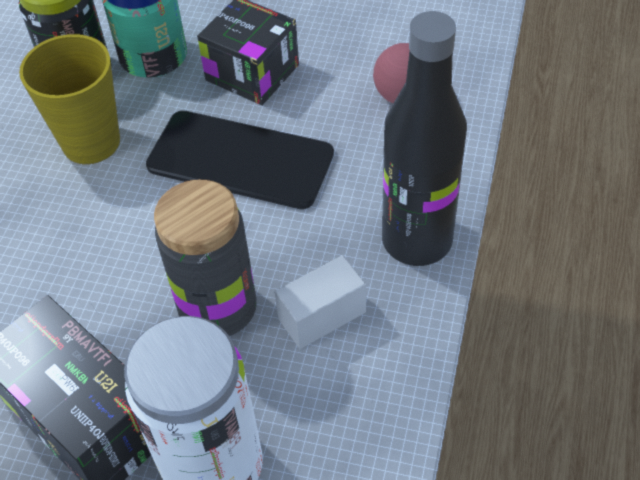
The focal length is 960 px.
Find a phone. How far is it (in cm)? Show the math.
Position in the image: (242, 158)
Edge pixels: (158, 139), (323, 177)
Span in pixels = √((323 − 158)² + (177 − 139)²) = 169 px
True span ≈ 15.8 cm
Distance = focal length × true span ÷ span in pixels = 960 × 15.8 ÷ 169 = 89.8 cm
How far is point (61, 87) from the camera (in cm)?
86.1
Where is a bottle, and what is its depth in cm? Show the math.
Position in the image: (424, 148)
Edge pixels: (384, 137), (465, 139)
Span in pixels = √((465 − 384)² + (139 − 137)²) = 81 px
True span ≈ 5.8 cm
Distance = focal length × true span ÷ span in pixels = 960 × 5.8 ÷ 81 = 68.7 cm
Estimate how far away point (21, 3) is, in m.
0.851
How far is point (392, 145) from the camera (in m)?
0.691
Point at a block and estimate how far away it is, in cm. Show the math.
Position in the image: (321, 301)
Edge pixels: (282, 323), (360, 279)
Span in pixels = √((360 − 282)² + (323 − 279)²) = 90 px
True span ≈ 7.1 cm
Distance = focal length × true span ÷ span in pixels = 960 × 7.1 ÷ 90 = 75.7 cm
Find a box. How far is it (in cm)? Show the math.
Position in the image: (249, 50)
Edge pixels: (203, 29), (294, 69)
Span in pixels = √((294 − 203)² + (69 − 29)²) = 99 px
True span ≈ 9.6 cm
Distance = focal length × true span ÷ span in pixels = 960 × 9.6 ÷ 99 = 93.1 cm
